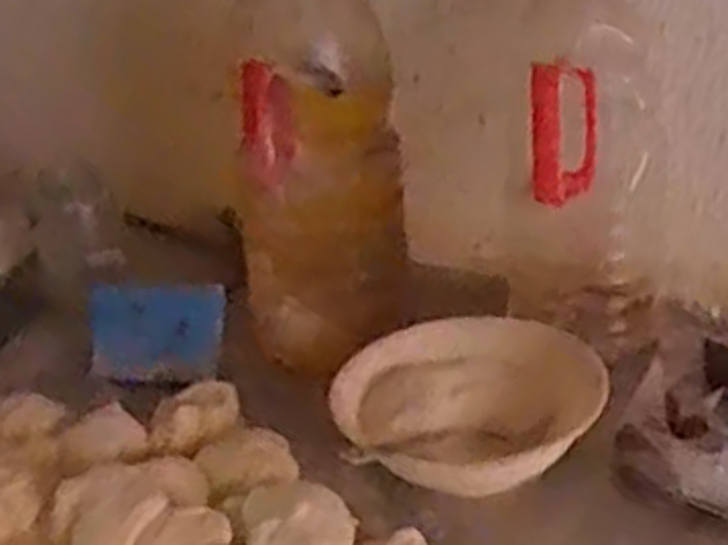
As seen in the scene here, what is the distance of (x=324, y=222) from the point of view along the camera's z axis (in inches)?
32.80

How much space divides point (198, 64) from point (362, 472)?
2.078 feet

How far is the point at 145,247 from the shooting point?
0.97 meters

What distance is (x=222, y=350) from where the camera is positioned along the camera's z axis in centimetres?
88.7

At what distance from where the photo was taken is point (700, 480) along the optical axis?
0.64 meters

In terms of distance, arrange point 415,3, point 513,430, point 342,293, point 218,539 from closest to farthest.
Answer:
point 218,539, point 513,430, point 342,293, point 415,3

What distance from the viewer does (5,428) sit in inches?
30.86

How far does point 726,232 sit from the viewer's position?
867 mm

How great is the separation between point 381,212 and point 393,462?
22.5 centimetres

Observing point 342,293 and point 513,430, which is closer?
point 513,430

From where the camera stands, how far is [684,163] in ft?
2.83

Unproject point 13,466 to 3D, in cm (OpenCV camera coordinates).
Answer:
(-21.0, 11.7, 72.1)

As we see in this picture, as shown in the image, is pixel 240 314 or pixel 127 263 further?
pixel 127 263

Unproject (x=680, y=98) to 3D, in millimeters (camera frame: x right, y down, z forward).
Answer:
(228, -125, 852)

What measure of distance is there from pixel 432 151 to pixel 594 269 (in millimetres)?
198

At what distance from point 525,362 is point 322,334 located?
166 millimetres

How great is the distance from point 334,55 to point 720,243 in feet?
1.04

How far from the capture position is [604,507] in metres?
0.70

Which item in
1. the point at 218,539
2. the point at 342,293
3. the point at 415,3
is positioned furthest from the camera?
the point at 415,3

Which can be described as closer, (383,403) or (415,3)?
(383,403)

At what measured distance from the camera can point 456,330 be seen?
0.79 meters

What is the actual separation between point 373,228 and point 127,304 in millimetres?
194

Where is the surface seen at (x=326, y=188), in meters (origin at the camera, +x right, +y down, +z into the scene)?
(-0.026, -0.058, 0.824)
